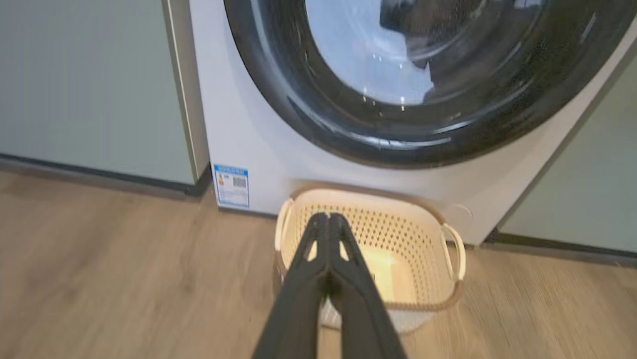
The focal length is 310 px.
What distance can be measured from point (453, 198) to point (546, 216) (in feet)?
0.631

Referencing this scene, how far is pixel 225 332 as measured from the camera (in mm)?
497

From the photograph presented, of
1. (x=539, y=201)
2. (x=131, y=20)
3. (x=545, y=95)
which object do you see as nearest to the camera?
(x=545, y=95)

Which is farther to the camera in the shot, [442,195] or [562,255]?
[562,255]

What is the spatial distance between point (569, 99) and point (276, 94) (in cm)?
38.2

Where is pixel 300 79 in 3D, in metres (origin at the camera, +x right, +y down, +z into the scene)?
(-0.026, -0.139, 0.427)

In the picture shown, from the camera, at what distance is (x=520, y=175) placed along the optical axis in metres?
0.508

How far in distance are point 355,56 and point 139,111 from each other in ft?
1.216

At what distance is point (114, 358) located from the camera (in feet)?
1.507

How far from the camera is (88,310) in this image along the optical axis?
509 millimetres

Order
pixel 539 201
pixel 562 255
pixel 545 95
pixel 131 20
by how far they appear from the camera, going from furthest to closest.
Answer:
pixel 562 255 → pixel 539 201 → pixel 131 20 → pixel 545 95

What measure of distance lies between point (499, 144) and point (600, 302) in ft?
1.671

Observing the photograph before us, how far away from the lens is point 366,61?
1.397 ft

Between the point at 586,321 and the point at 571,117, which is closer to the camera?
the point at 571,117

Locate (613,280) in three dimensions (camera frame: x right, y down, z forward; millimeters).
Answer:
(691, 237, 660)

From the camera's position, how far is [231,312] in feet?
1.718

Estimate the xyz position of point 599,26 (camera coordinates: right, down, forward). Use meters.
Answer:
(0.310, -0.169, 0.309)

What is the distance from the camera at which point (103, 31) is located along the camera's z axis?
431mm

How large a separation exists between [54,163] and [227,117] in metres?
0.451

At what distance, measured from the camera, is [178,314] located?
0.514 meters

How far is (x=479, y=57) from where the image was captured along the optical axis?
0.393 metres

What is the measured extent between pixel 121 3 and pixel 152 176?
1.073 ft

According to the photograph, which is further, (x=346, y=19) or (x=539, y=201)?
(x=539, y=201)
